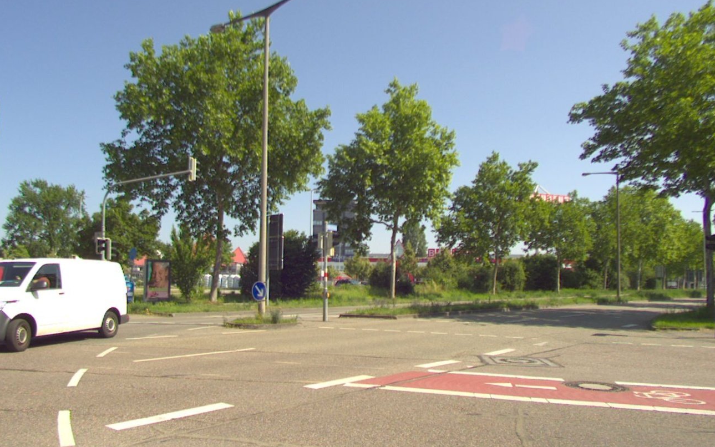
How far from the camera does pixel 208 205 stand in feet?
95.1

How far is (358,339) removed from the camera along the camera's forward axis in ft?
52.1

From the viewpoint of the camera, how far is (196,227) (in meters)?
30.0

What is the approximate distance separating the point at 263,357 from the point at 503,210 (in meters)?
38.1

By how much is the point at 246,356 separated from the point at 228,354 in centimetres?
54

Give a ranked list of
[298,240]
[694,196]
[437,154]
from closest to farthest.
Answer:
[694,196] < [437,154] < [298,240]

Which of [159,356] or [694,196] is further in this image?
[694,196]

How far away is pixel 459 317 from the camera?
2471 cm

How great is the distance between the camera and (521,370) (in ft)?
36.4

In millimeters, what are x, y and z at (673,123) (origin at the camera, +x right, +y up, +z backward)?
(11822, 3633, -22794)

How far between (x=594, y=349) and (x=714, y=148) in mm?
10108

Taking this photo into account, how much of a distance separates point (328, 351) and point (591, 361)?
581 centimetres

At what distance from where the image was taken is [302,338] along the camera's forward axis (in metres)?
15.8

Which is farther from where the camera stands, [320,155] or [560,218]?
[560,218]

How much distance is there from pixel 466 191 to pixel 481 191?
56.7 inches

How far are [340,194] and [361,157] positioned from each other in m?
4.09

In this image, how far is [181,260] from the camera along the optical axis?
111 feet

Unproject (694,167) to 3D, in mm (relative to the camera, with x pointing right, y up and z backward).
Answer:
(12221, 1934, -22083)

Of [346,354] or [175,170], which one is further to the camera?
[175,170]

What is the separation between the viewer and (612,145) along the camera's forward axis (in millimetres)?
27067

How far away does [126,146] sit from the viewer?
80.8ft

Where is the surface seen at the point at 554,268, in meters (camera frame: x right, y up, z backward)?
(25.33, -5.86, -75.51)

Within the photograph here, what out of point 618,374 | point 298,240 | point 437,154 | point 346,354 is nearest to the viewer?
point 618,374
